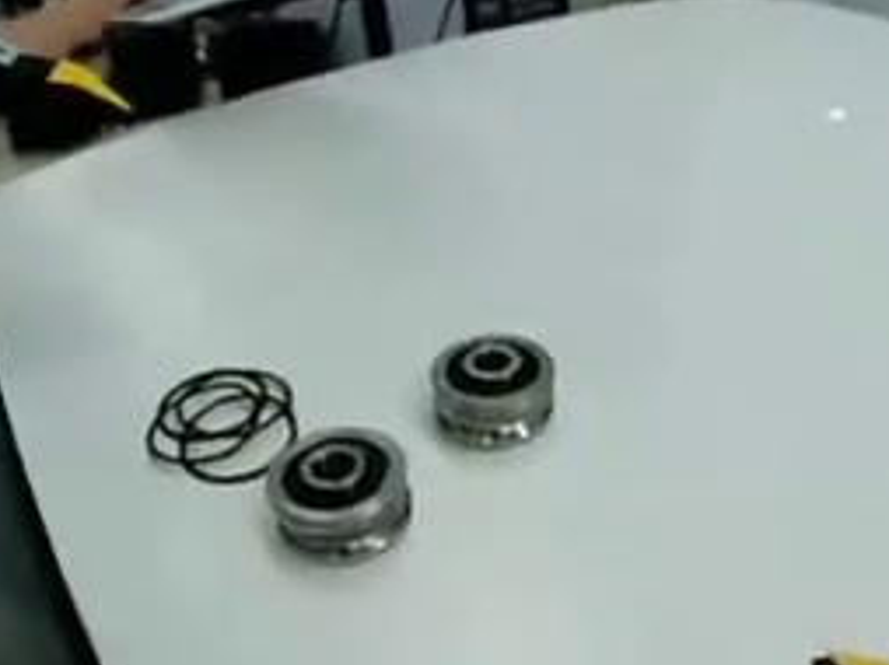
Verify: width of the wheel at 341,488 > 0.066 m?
no
